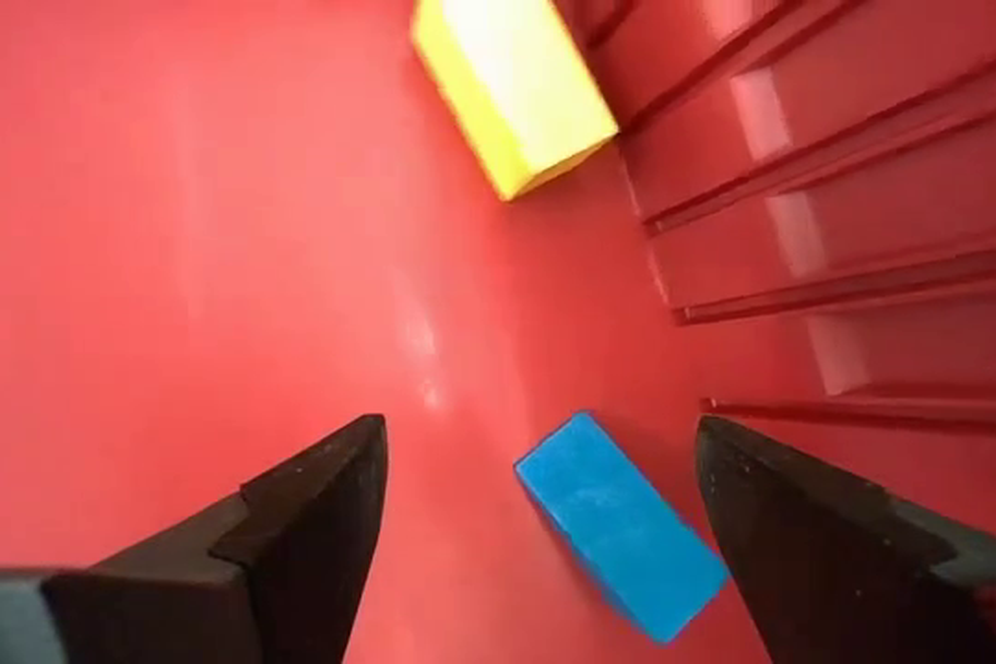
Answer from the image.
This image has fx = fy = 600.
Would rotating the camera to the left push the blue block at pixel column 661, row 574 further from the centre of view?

yes

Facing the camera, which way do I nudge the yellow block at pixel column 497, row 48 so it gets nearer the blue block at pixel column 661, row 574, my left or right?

left

